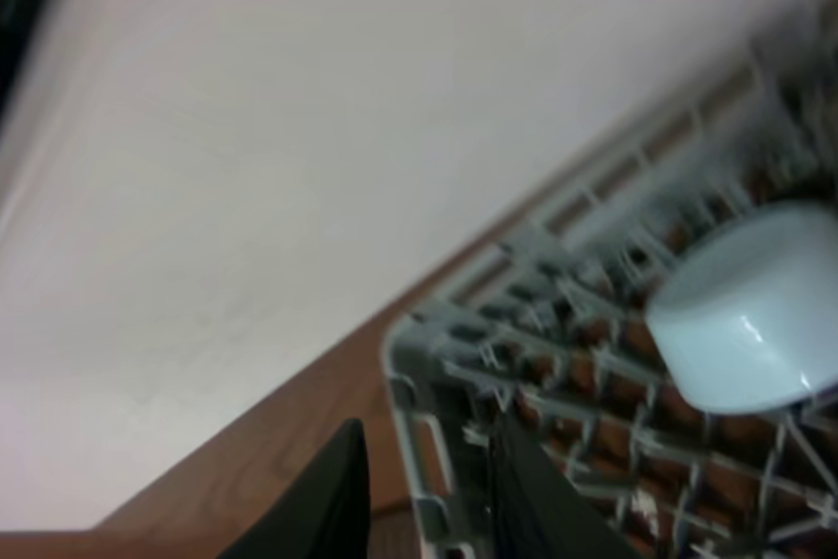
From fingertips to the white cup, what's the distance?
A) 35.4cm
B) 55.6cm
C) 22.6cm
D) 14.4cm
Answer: C)
